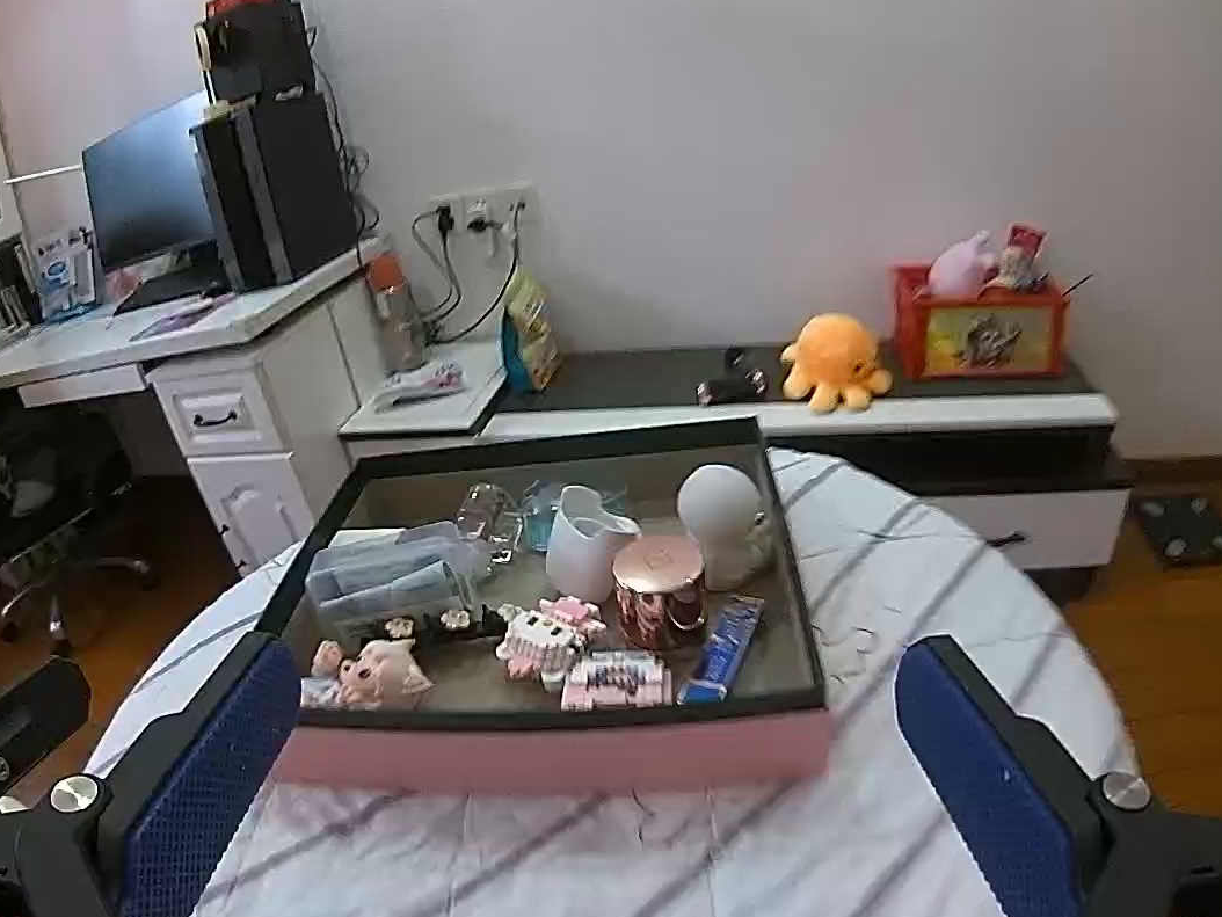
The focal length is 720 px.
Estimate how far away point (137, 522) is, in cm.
202.8
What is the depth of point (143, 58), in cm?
143.6
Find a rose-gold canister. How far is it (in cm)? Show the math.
Pixel: (661, 568)
Endpoints: (616, 596), (704, 591)
Apparent size = √((704 − 616)² + (596 − 591)²) = 88 px
Actual size ≈ 4.3 cm
Depth = focal length × actual size ÷ apparent size = 720 × 4.3 ÷ 88 = 35.2 cm
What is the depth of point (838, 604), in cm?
36.7
